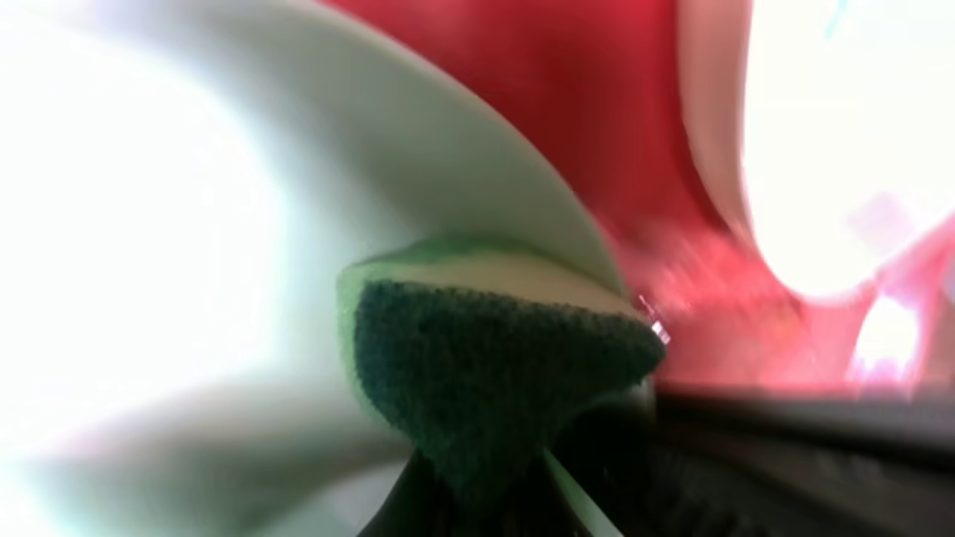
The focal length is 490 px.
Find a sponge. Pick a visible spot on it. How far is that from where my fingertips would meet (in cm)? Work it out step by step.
Where the fingertips would meet: at (474, 441), depth ≈ 9.5 cm
Sponge: at (493, 343), depth ≈ 6.7 cm
Forward = object depth - fingertip depth = 6.7 - 9.5 = -2.8 cm
Right of the fingertips ≈ 0.3 cm
Down from the fingertips ≈ -2.4 cm
Distance = √(forward² + right² + down²) = √((-2.8)² + 0.3² + (-2.4)²) = 3.7 cm
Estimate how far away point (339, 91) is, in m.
0.065
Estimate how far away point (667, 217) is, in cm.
11.2
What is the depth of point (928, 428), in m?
0.078
